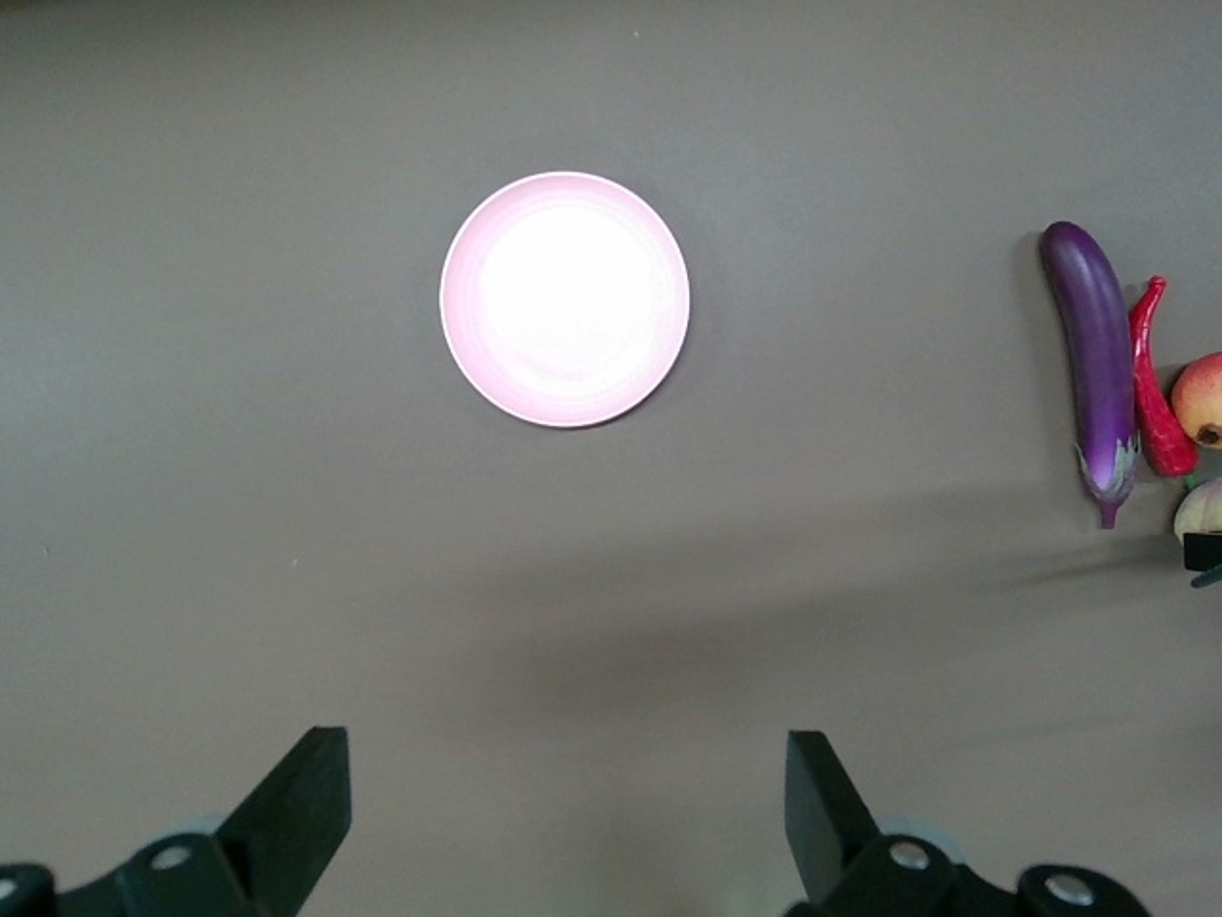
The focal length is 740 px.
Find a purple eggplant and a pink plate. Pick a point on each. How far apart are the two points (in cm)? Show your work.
Purple eggplant: pixel (1083, 281), depth ≈ 55.4 cm
Pink plate: pixel (566, 276), depth ≈ 59.4 cm
Gap in the image plane ≈ 39.3 cm
Depth gap = 59.4 - 55.4 = 4.0 cm
Straight-line distance = √(gap in the image plane² + depth gap²) = √(39.3² + 4.0²) = 39.5 cm
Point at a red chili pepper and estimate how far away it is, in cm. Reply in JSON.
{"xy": [1169, 449], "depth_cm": 57.5}
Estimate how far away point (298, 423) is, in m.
0.627
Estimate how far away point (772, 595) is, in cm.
63.3
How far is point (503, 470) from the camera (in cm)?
62.7
